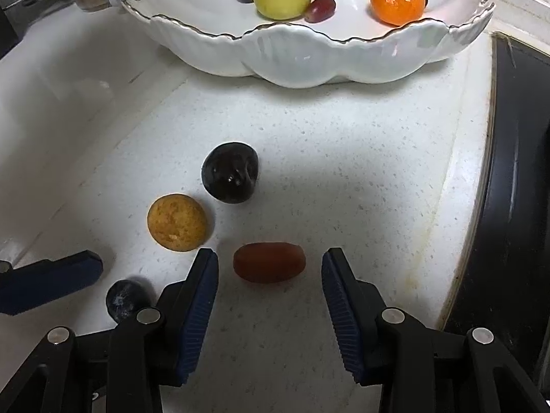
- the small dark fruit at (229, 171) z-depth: 14.1 cm.
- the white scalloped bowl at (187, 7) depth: 24.7 cm.
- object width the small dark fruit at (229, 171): 2.7 cm.
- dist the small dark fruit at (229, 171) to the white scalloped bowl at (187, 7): 18.9 cm.
